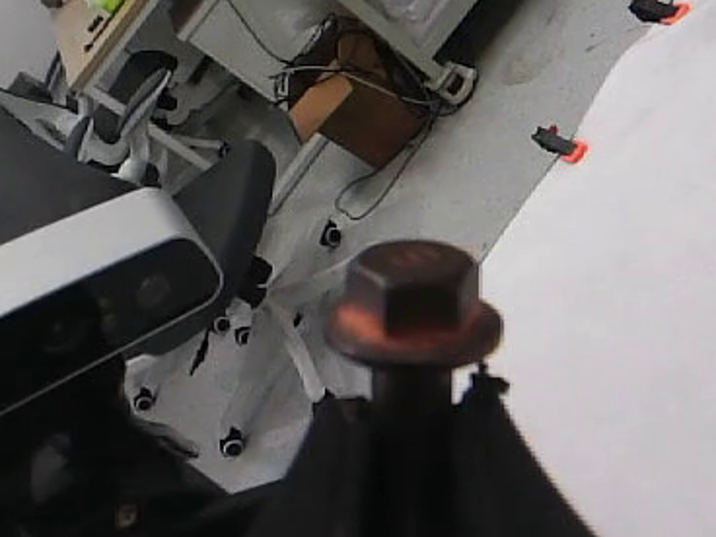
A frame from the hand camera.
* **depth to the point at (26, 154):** 7.9 feet
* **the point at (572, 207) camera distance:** 2.2 feet
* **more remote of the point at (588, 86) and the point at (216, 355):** the point at (216, 355)
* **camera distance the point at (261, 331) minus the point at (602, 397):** 6.8 feet
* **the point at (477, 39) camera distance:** 9.1 feet
